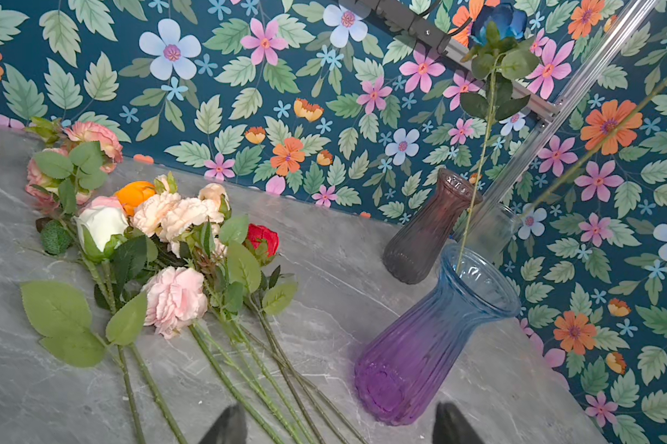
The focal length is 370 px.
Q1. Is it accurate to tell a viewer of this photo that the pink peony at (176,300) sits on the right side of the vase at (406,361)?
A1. No.

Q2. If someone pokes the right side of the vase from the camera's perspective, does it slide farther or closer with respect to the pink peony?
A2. Closer.

